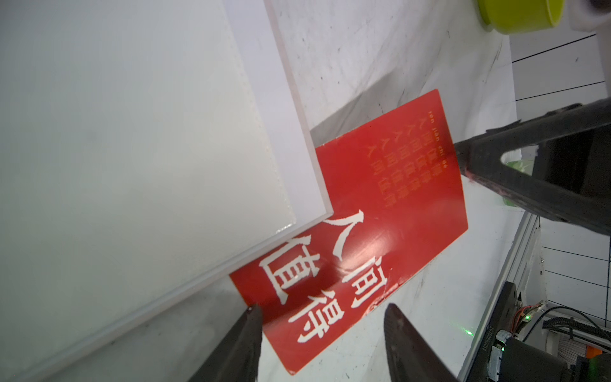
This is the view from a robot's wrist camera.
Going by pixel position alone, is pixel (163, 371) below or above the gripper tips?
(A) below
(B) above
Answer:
(A) below
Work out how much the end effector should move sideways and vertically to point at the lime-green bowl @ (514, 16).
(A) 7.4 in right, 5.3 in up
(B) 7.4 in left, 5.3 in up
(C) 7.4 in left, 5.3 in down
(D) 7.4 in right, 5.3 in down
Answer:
(A) 7.4 in right, 5.3 in up
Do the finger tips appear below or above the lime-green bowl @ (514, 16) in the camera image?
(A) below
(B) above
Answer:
(A) below
